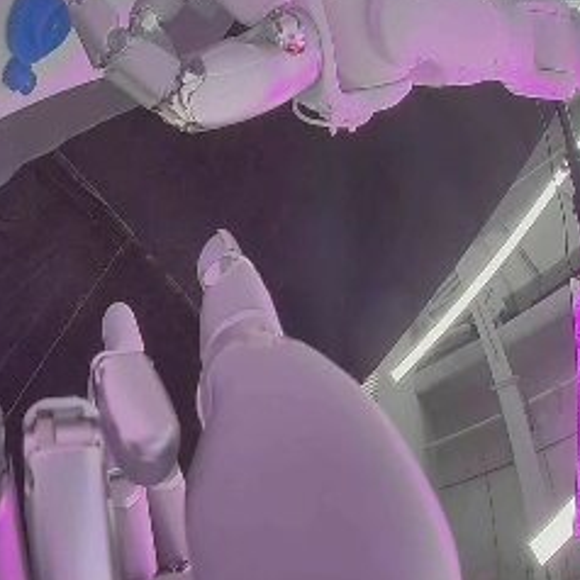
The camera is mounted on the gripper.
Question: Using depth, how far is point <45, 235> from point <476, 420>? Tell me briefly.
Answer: About 3268 mm apart.

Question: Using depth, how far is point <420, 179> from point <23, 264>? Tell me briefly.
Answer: About 1097 mm apart.

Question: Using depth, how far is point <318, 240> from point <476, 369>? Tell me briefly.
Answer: About 2762 mm apart.

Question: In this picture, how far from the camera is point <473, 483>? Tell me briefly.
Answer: About 2431 mm.

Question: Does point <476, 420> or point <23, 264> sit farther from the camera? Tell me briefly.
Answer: Point <476, 420>.

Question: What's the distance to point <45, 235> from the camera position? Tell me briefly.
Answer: Roughly 670 mm.

